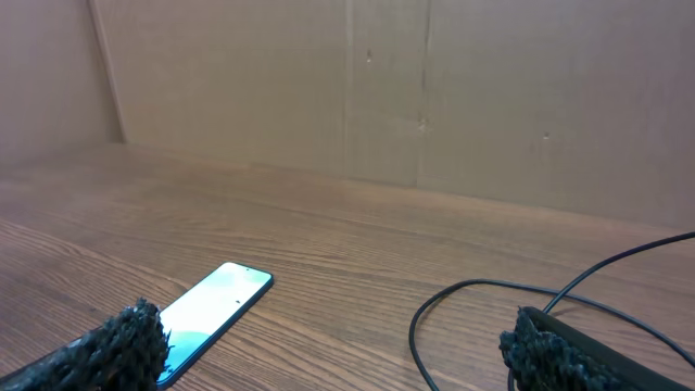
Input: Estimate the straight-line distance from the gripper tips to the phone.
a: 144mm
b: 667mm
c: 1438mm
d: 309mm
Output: d
